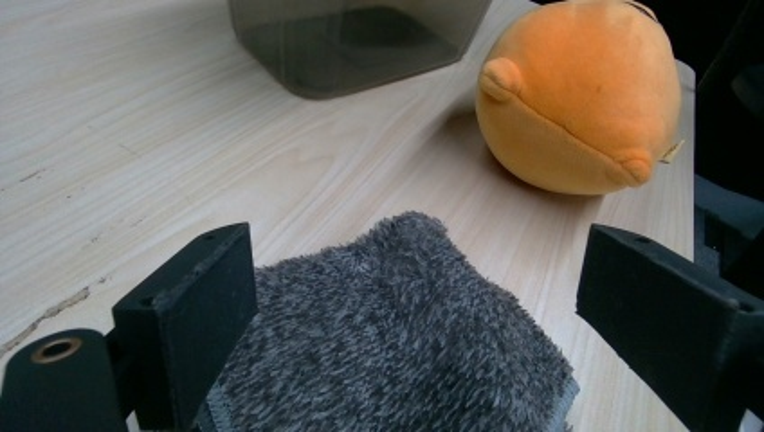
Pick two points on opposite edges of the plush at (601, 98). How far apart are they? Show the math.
True size ≈ 11.5 cm
Endpoints: (476, 98), (680, 98)
Apparent size = 680 - 476 = 204 px
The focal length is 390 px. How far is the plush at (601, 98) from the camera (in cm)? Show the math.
Depth = focal length · true size / apparent size = 390 · 11.5 / 204 = 22.0 cm
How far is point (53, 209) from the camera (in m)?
0.20
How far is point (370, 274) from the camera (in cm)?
18.5
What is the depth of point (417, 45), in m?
0.32
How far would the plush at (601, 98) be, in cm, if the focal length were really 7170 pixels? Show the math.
Depth = focal length · true size / apparent size = 7170 · 11.5 / 204 = 404.2 cm
